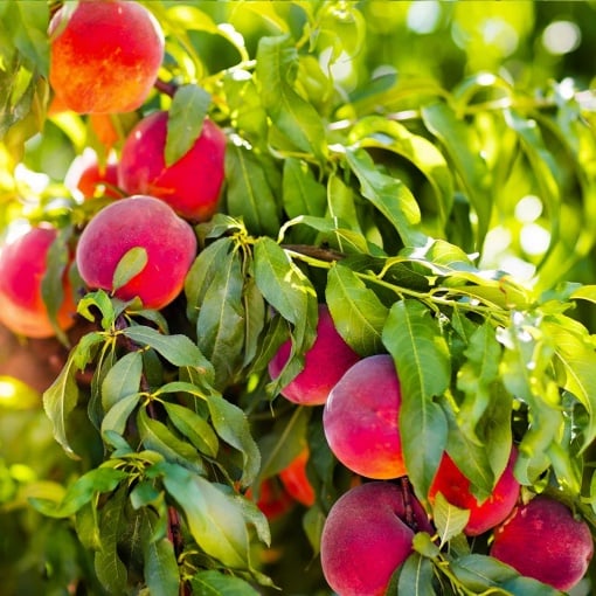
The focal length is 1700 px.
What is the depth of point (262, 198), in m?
1.168
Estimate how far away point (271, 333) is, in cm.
106.5
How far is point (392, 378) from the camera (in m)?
1.002
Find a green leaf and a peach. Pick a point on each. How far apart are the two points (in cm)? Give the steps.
Green leaf: pixel (420, 387), depth ~ 96.3 cm
Peach: pixel (366, 418), depth ~ 100.3 cm
Gap across the image ~ 3.6 cm
Depth gap = 100.3 - 96.3 = 4.0 cm
Distance = sqrt(gap across the image**2 + depth gap**2) = sqrt(3.6**2 + 4.0**2) = 5.4 cm
